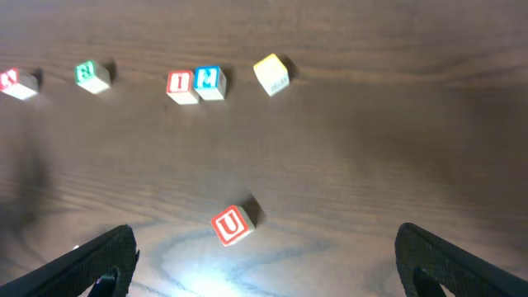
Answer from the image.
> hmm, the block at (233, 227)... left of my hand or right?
left
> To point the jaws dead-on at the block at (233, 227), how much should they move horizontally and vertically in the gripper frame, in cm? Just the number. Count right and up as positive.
-2.8, -11.2
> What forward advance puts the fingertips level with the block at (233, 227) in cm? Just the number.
13.8
